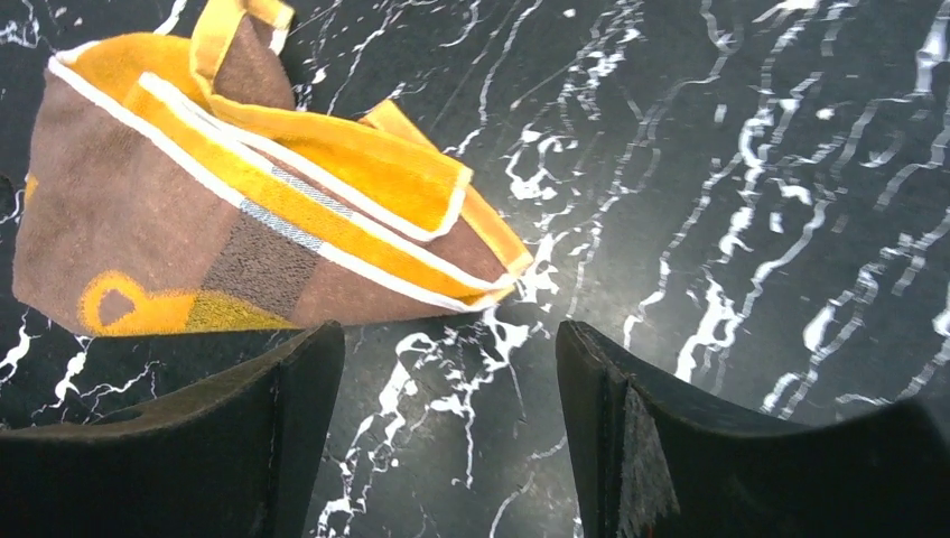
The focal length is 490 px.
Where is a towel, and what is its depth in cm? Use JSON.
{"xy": [232, 212], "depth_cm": 24.6}
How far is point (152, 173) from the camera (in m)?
0.251
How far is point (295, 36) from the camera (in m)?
0.275
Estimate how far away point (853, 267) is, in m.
0.270
